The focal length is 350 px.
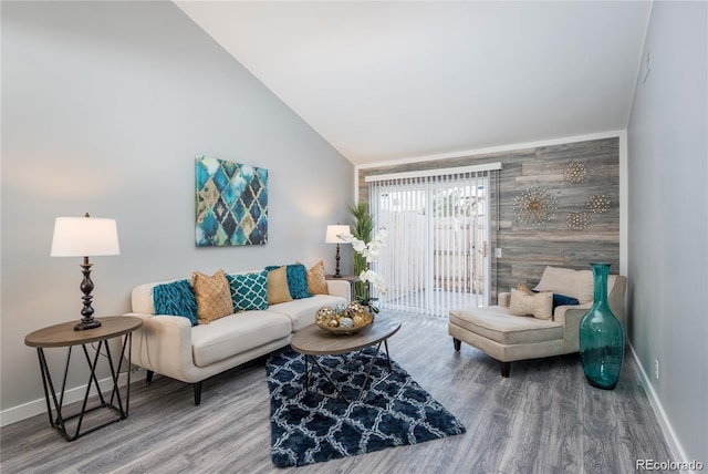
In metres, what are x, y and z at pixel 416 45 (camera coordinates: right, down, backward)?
(0.59, -1.82, -3.34)

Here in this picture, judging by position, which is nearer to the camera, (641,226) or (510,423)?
(510,423)

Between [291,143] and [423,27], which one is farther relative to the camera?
[291,143]

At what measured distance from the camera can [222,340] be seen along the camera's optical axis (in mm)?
2799

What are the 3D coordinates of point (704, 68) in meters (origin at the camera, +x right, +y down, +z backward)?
(1.44, -0.69, -1.45)

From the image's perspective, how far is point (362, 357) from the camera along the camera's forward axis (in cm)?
356

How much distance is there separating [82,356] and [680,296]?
157 inches

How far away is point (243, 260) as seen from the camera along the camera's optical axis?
4.13 m

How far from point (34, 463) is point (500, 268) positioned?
4724mm

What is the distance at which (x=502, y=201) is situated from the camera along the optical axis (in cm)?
469

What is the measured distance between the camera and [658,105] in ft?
7.45

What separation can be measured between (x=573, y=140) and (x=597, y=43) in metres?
1.49

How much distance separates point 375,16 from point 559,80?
1.89m

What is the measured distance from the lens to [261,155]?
14.2ft

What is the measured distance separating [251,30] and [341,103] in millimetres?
1348

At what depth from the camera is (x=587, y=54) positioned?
3068 millimetres

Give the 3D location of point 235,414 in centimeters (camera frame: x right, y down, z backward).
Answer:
(-84, 126, -249)

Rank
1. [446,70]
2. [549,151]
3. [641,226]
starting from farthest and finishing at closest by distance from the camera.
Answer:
[549,151] > [446,70] > [641,226]

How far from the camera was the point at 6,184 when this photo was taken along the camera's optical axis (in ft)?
7.79

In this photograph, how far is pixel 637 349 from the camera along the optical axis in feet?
10.5

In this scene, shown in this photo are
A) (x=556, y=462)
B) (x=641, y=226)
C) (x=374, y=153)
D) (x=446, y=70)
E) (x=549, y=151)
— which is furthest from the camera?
(x=374, y=153)

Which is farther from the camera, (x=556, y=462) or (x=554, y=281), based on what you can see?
(x=554, y=281)

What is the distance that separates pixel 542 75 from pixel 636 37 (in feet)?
2.43
